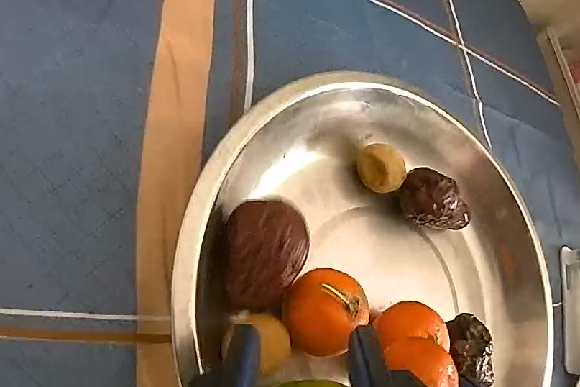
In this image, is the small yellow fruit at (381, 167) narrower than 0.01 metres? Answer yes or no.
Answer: no
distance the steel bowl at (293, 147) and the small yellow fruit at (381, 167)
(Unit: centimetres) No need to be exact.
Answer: 5
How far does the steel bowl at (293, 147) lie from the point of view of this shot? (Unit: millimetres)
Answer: 200
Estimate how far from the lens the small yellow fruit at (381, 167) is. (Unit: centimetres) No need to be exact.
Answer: 22
